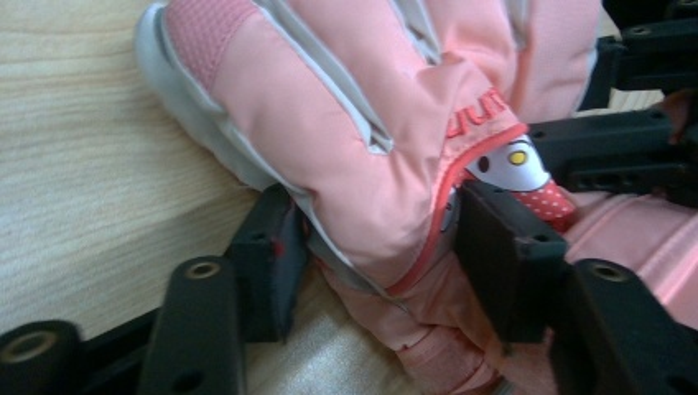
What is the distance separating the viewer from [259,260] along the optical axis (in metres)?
0.07

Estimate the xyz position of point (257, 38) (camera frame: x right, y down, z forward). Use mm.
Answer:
(-20, -34, 77)

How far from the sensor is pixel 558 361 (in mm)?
65

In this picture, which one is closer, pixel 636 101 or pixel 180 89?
pixel 180 89

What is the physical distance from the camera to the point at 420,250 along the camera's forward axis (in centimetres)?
8.4

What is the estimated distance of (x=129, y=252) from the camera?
0.09 m

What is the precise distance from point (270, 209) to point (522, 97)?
0.280ft

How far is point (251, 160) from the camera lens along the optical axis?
88 millimetres

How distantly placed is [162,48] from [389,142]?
54 mm

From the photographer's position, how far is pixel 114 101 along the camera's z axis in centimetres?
10.5

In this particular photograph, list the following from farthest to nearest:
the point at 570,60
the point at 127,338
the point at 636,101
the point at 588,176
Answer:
1. the point at 636,101
2. the point at 570,60
3. the point at 588,176
4. the point at 127,338

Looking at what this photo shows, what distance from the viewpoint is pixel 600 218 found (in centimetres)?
8.1

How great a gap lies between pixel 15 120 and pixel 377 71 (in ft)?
0.31

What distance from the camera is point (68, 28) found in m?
0.11

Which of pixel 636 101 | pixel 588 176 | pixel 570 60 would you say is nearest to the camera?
pixel 588 176

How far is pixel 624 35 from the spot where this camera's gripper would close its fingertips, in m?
0.10

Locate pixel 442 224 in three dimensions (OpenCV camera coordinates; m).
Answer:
(0.022, 0.006, 0.086)

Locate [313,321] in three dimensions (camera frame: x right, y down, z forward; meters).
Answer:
(-0.011, 0.038, 0.110)

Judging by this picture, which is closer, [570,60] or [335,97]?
[335,97]

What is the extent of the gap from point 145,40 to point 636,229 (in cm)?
11.5

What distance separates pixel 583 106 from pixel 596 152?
0.06m

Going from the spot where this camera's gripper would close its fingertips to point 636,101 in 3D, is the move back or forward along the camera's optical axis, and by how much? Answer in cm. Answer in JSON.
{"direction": "forward", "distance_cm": 15.8}

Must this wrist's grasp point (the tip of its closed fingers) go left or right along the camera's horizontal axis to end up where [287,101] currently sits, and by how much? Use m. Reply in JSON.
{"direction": "left", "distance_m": 0.023}

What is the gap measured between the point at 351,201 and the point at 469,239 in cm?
2.9

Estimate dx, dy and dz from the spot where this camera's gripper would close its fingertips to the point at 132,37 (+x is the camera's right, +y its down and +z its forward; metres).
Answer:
(-0.079, -0.059, 0.000)

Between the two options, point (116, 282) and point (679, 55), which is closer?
point (116, 282)

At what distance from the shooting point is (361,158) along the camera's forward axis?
3.15 inches
